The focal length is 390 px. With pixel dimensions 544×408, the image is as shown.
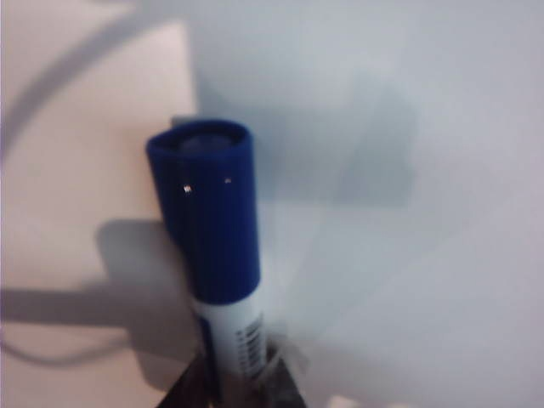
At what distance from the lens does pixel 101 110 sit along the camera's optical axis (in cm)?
7.2

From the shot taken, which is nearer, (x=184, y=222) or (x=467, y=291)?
(x=184, y=222)

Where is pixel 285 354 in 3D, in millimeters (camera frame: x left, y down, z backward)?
(-2, 42, -108)

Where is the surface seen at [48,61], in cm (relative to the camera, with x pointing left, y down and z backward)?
(4.0, -2.5, -6.8)

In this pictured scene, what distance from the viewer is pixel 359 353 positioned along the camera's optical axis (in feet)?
0.35

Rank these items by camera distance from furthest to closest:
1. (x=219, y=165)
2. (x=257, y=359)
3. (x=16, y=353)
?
(x=16, y=353) > (x=257, y=359) > (x=219, y=165)

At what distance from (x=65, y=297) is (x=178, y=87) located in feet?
0.21

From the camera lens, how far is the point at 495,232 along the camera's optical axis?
0.272ft

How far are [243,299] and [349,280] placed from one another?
0.03 meters

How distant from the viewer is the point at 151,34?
65 millimetres

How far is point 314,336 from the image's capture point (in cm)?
10.3

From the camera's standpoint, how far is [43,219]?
8.5cm

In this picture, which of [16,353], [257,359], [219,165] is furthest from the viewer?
[16,353]

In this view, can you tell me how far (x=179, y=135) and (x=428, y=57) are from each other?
0.04m

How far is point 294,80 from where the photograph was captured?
0.07 metres

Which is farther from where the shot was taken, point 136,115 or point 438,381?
point 438,381

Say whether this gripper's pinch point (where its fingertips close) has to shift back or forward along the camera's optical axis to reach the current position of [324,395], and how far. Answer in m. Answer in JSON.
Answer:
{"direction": "forward", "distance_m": 0.022}

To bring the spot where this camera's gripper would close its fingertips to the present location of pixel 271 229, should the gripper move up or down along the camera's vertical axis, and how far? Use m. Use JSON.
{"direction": "up", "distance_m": 0.031}

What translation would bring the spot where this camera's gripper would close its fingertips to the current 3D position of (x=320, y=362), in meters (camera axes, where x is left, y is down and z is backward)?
(-0.021, 0.008, -0.014)

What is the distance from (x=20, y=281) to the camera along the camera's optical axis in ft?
0.32

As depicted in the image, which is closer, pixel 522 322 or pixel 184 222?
pixel 184 222

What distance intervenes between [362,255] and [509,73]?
0.148ft

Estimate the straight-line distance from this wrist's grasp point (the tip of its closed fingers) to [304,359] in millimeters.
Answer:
22

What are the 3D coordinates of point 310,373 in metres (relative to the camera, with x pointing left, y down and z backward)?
(-0.010, 0.049, -0.112)

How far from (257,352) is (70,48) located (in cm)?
7.0

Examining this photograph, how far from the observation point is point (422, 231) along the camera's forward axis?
0.274ft

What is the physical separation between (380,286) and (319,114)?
0.150ft
